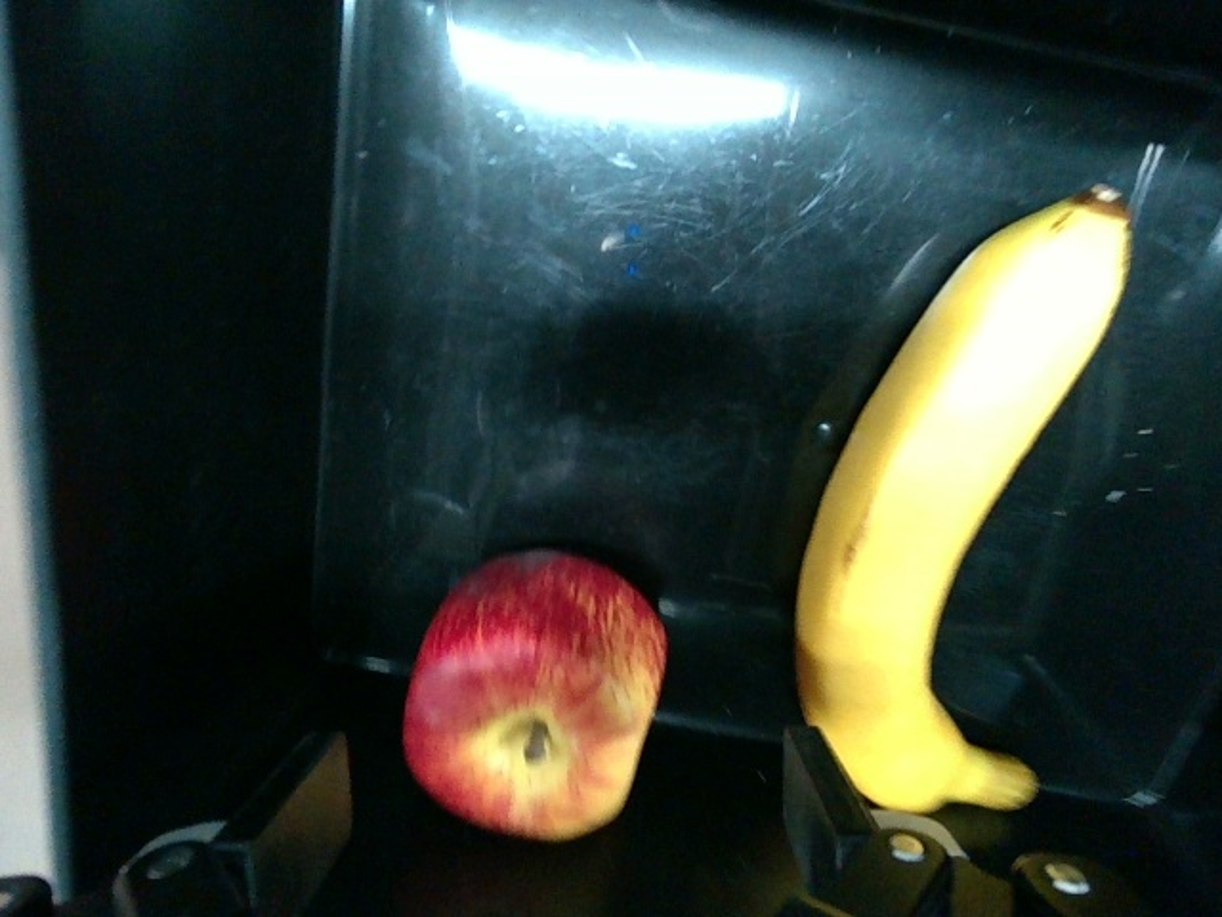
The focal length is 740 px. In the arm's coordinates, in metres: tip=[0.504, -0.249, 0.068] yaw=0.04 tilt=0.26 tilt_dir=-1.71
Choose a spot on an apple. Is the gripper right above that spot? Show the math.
Apple: pixel (537, 692)
Going straight down, the gripper lands at: (577, 700)
Offset right in the image: about -0.010 m
Offset up in the image: about 0.002 m
Image right, in the arm's axes = (cos(yaw), sin(yaw)) = (cos(0.04), sin(0.04)) = (0.999, 0.040)
Image up, in the arm's axes = (-sin(yaw), cos(yaw)) = (-0.040, 0.999)
Move = offset right * image right + offset up * image up = -0.010 * (0.999, 0.040) + 0.002 * (-0.040, 0.999) = (-0.010, 0.002) m
New position = tip + move = (0.504, -0.249) + (-0.010, 0.002) = (0.494, -0.247) m
Length of the move = sqrt((-0.010)^2 + 0.002^2) = 0.010 m
Lined up (within 0.02 m)? 0.010 < 0.02, so yes
